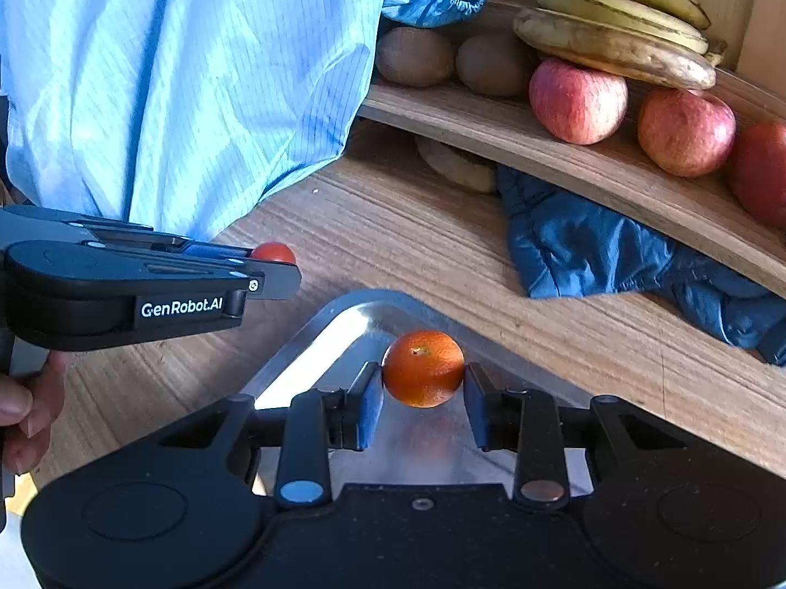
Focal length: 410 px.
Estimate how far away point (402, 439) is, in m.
0.198
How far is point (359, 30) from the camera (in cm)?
25.1
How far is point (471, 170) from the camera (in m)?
0.306
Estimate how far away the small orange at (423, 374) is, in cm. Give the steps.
Actual size ≈ 2.7 cm
Edges: (423, 330), (423, 408)
Apparent size = 408 - 330 = 78 px
Distance = focal length * actual size / apparent size = 410 * 2.7 / 78 = 14.2 cm
